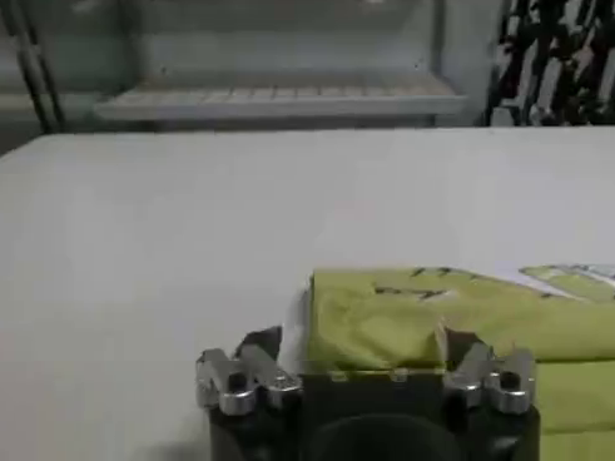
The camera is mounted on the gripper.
which of the spot at pixel x=489, y=28 and the spot at pixel x=583, y=107 does the camera see from farther away
=> The spot at pixel x=583, y=107
From this vantage point, how far off is the spot at pixel x=282, y=206? I need it in inches.
=> 15.5 inches
Would you say the spot at pixel x=117, y=98 or the spot at pixel x=507, y=301 is farther from the camera?
=> The spot at pixel x=117, y=98
What depth would a depth sensor at the camera report for the spot at pixel x=67, y=70? I need it in inches.
=> 37.3 inches
What depth does the camera see the spot at pixel x=603, y=26 at? I need it in inches.
=> 39.8 inches
Estimate the real-world distance between the spot at pixel x=489, y=28 and the spot at pixel x=583, y=107. I need it in inches.
=> 17.5 inches
